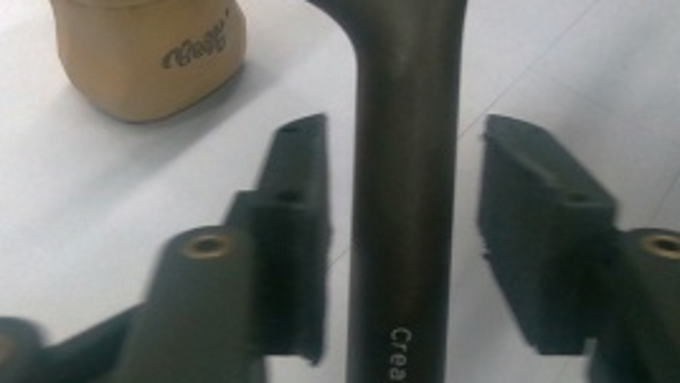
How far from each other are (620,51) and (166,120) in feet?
0.826

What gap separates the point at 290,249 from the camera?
8.5cm

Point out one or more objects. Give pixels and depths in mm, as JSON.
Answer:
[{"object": "dark grey slotted spatula", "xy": [399, 166], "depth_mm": 92}]

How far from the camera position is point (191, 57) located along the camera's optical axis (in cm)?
24.6

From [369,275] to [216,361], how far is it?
36 millimetres

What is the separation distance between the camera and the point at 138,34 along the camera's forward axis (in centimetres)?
22.7

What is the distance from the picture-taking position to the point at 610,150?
262 mm

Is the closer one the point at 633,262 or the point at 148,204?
the point at 633,262

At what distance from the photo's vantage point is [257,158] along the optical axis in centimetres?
25.3

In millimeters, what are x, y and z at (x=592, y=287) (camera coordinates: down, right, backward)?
(15, 38, -81)

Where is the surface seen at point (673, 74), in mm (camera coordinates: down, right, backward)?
(-65, 187, -300)

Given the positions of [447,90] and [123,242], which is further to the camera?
[123,242]

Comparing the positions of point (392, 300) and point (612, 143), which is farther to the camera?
point (612, 143)

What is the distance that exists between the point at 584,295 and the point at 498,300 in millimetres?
132

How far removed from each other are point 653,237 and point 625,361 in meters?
0.020

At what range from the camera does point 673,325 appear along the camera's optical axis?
0.201 feet

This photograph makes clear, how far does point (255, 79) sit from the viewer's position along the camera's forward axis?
286 millimetres

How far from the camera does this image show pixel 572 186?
86mm
